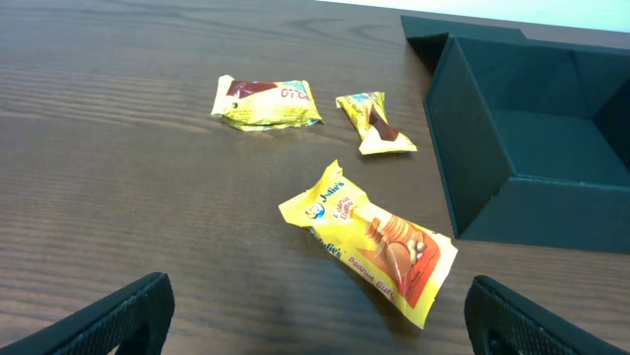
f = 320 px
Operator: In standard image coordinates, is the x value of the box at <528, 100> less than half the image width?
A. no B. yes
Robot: A.
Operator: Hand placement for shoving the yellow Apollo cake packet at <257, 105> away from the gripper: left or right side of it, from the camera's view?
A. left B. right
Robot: B.
